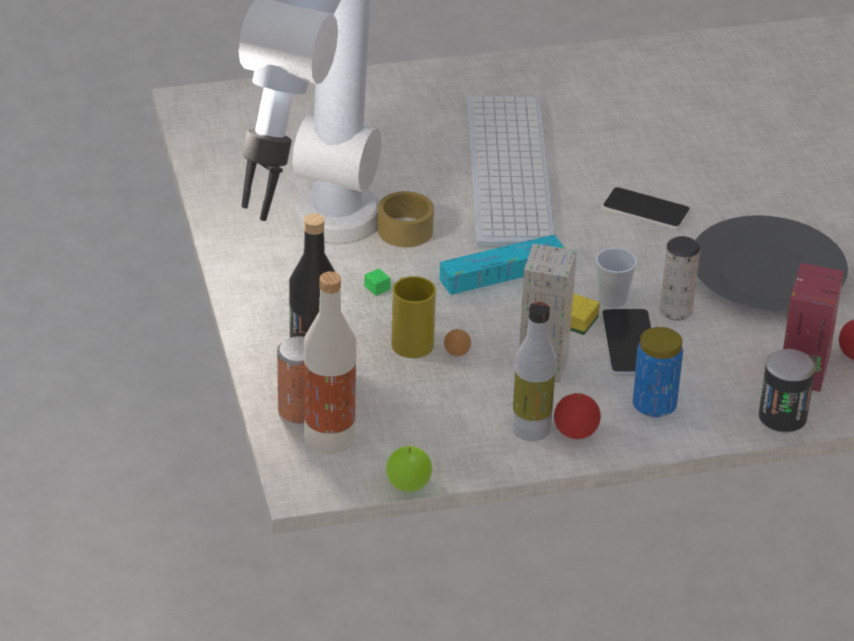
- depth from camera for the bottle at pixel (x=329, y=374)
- 3.66 m
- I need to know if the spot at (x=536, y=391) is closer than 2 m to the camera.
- nope
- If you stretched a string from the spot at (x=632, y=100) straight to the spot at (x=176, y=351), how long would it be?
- 1.31 m
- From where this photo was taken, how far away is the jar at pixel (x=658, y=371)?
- 3.78 m
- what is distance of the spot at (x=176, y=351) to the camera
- 5.36 m
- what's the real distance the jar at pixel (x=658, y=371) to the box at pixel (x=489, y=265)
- 0.41 m
